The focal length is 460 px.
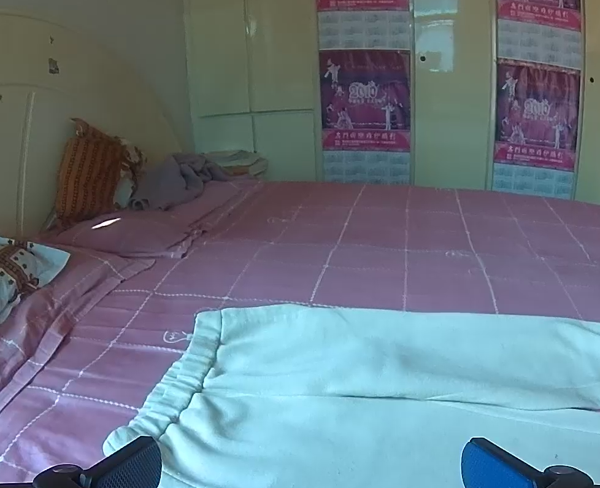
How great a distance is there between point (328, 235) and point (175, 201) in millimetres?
504

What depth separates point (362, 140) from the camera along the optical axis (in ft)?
6.653

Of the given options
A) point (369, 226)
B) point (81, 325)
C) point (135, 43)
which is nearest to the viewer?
point (81, 325)

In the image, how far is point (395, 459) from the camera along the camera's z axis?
43.8 centimetres

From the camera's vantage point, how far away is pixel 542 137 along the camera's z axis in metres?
1.831

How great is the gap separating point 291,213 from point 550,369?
2.830 ft

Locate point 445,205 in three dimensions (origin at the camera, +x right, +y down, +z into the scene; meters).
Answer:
(0.424, -0.121, 1.304)

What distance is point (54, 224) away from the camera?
110.7 cm

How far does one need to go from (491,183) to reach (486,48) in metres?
0.623

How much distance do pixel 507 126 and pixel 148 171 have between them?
148.6cm

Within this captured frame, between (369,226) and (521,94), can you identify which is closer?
(369,226)

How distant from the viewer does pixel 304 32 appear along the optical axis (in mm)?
1898

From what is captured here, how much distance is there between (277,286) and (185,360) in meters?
0.260

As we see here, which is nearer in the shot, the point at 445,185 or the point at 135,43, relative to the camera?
the point at 135,43

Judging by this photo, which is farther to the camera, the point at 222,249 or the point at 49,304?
the point at 222,249

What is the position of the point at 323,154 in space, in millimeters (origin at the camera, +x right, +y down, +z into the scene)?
(106, -414, 2086)

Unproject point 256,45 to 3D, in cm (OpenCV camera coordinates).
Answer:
(-20.0, -91.9, 196.0)

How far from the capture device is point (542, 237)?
41.87 inches

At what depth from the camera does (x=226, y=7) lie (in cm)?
191.3

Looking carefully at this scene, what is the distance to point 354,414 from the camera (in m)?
0.506

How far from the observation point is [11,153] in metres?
1.025

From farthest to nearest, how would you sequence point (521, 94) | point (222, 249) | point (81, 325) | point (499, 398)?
point (521, 94) → point (222, 249) → point (81, 325) → point (499, 398)

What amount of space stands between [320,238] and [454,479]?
28.83 inches
